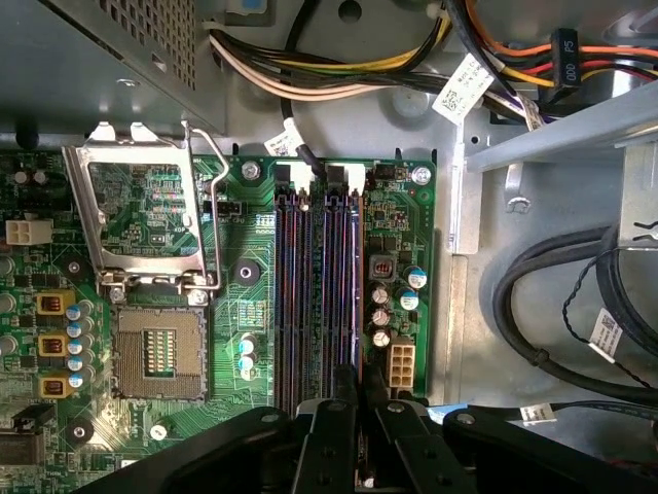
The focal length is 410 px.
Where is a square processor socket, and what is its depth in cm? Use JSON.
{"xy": [160, 359], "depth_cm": 17.9}
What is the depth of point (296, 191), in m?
0.161
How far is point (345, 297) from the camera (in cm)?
16.4
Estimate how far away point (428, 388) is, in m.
0.194
